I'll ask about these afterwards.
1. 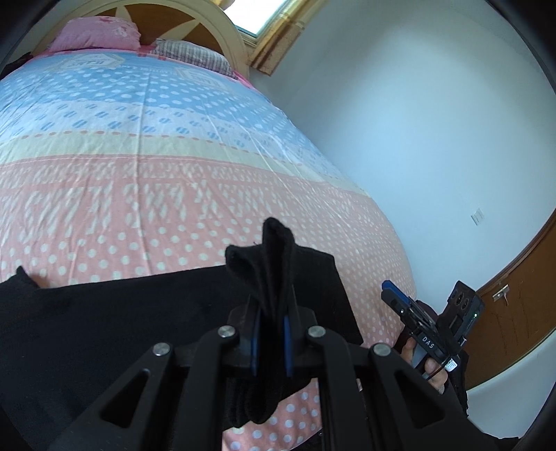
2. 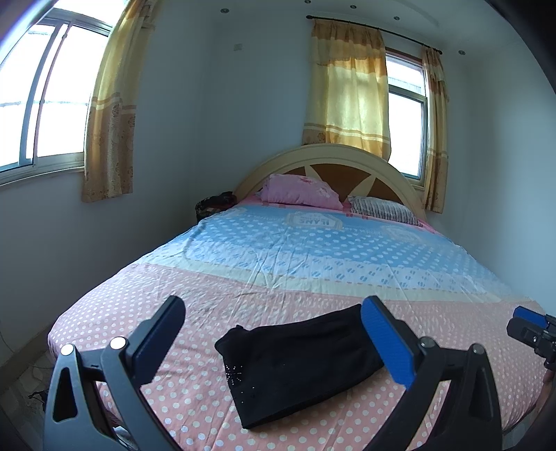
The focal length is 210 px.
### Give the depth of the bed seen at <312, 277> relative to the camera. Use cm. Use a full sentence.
The bed seen at <312, 277> sits 58.6 centimeters from the camera.

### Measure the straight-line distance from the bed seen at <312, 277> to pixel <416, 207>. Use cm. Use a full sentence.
In the real scene, the bed seen at <312, 277> and pixel <416, 207> are separated by 177.5 centimeters, point to point.

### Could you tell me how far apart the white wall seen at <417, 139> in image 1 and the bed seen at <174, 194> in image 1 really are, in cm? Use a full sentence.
In the real scene, the white wall seen at <417, 139> in image 1 and the bed seen at <174, 194> in image 1 are separated by 154.9 centimeters, point to point.

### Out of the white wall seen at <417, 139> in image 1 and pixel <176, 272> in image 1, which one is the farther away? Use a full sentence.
For the white wall seen at <417, 139> in image 1 versus pixel <176, 272> in image 1, the deeper object is the white wall seen at <417, 139> in image 1.

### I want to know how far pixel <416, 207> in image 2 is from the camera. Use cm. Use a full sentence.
From the lens, pixel <416, 207> in image 2 is about 172.5 centimeters away.

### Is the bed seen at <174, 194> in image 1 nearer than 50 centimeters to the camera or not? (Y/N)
Y

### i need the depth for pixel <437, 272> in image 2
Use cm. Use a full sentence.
From where the picture was taken, pixel <437, 272> in image 2 is about 64.1 centimeters away.

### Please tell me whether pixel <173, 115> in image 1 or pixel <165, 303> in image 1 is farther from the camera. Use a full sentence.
Checking pixel <173, 115> in image 1 against pixel <165, 303> in image 1, the farther from the camera turns out to be pixel <173, 115> in image 1.

